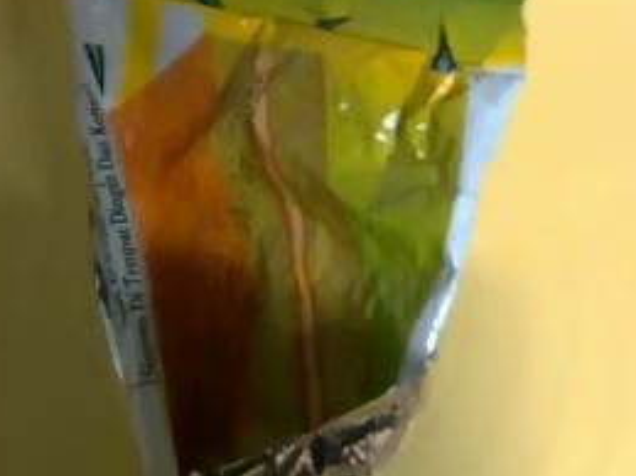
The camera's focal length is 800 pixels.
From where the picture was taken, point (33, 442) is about 0.105 metres away.
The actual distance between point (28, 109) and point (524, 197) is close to 0.074 metres.
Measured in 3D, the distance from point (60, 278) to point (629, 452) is 0.084 metres.
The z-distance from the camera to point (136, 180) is 0.086 metres.
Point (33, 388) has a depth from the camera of 0.107 metres.
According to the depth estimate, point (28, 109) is 0.115 metres from the camera.
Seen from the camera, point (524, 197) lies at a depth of 0.124 metres.
